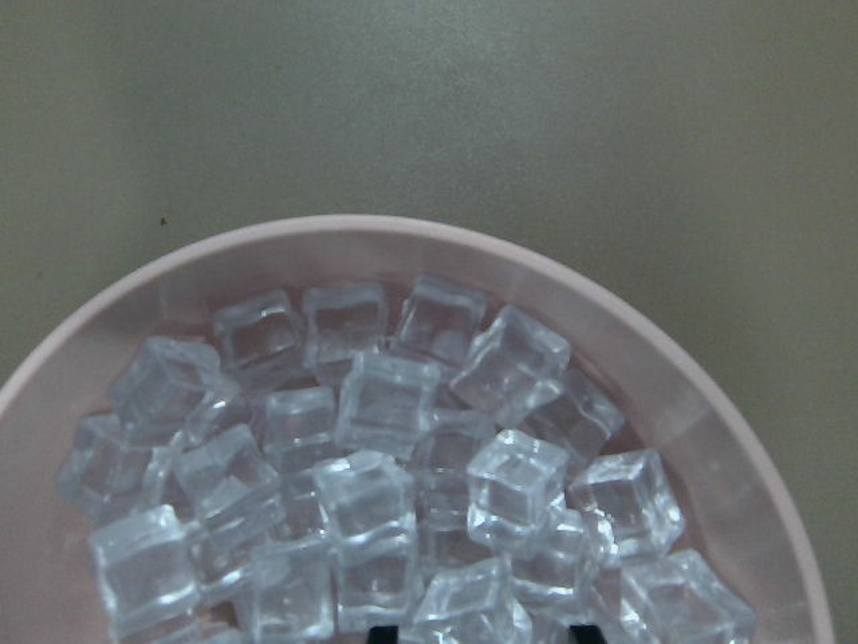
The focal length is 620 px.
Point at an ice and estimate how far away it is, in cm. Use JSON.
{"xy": [516, 338], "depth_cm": 19.6}
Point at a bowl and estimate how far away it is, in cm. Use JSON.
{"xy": [746, 526], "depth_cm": 20.5}
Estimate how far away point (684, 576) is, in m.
0.18
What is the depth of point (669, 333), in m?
0.22
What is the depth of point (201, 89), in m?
0.24
